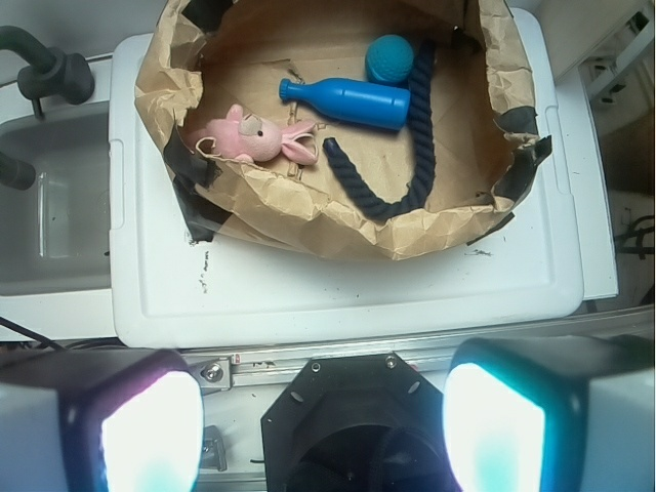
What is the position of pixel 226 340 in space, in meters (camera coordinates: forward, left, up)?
(0.281, 0.072, -0.075)

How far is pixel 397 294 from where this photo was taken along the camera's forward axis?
11.23 inches

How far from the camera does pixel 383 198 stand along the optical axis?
0.293 meters

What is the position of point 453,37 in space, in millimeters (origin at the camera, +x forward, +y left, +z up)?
(288, -127, 190)

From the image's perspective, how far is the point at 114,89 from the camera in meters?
0.299

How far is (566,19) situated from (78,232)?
18.60 inches

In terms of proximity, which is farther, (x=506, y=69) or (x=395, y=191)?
(x=395, y=191)

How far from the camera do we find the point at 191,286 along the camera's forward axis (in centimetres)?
28.5

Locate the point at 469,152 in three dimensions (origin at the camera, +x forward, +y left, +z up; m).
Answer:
(0.294, -0.140, 0.087)

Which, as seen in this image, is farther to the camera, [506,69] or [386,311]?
[386,311]

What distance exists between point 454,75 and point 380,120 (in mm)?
87

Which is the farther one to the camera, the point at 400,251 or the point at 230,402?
the point at 230,402

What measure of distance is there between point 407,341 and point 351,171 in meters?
0.151

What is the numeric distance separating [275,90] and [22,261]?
28.3cm

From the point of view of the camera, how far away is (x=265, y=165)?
293 millimetres

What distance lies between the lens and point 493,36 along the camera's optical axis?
19.6 cm

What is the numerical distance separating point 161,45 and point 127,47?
15.8 cm

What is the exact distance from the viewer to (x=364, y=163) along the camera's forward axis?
0.296 meters

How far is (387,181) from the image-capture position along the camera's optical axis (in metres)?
0.295

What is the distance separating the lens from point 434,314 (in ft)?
0.931

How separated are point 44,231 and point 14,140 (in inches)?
3.89
